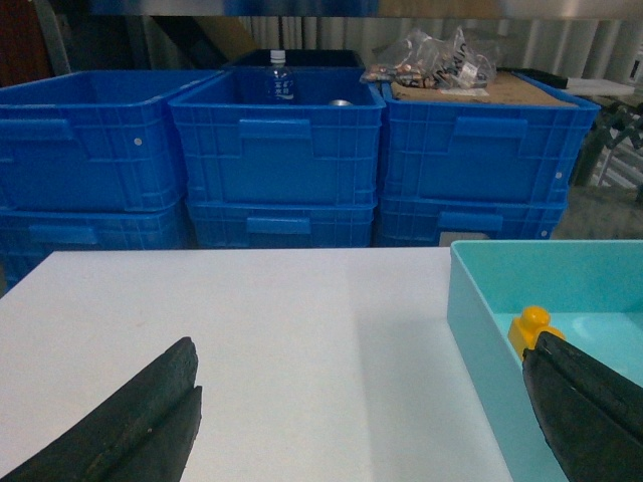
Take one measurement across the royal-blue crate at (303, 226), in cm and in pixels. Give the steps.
Physical span ~ 29.1 cm
Endpoints: (194, 225), (369, 227)
Apparent span = sqrt((369 - 194)**2 + (227 - 225)**2) = 175 px
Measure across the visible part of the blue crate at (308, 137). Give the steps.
Physical span ~ 28.8 cm
Endpoints: (182, 137), (378, 137)
Apparent span = 378 - 182 = 196 px
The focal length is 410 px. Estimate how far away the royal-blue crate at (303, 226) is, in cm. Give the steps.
Distance = focal length * physical span / apparent span = 410 * 29.1 / 175 = 68.2 cm
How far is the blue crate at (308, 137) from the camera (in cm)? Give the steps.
Distance = focal length * physical span / apparent span = 410 * 28.8 / 196 = 60.2 cm
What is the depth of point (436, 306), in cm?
51.0
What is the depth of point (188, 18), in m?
1.251
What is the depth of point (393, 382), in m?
0.405
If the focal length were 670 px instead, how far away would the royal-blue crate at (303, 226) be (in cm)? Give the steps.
Distance = focal length * physical span / apparent span = 670 * 29.1 / 175 = 111.4 cm
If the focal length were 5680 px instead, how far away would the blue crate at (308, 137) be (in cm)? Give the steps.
Distance = focal length * physical span / apparent span = 5680 * 28.8 / 196 = 834.6 cm
